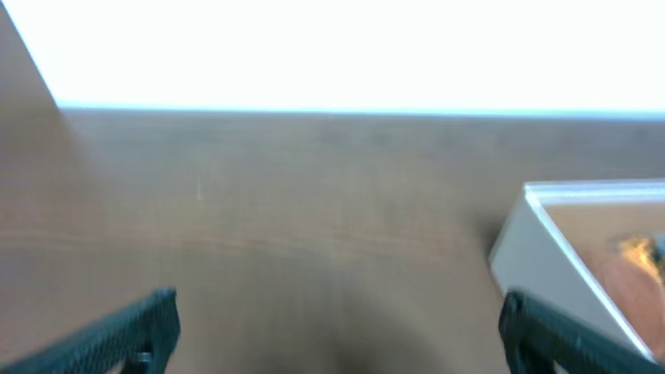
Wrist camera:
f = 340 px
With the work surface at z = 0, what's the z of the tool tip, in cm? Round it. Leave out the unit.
20
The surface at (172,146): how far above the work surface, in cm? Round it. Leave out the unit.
0
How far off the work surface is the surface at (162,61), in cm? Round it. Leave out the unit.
9
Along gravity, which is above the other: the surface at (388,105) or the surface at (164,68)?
surface at (164,68)
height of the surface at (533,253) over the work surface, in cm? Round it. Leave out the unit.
7
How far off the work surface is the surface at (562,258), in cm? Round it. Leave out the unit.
9
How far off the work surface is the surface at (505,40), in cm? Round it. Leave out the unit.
13
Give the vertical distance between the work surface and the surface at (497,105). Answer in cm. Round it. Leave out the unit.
2
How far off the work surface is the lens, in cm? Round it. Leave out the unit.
28
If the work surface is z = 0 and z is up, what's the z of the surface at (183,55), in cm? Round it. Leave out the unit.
10
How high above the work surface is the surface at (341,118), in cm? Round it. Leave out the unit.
0
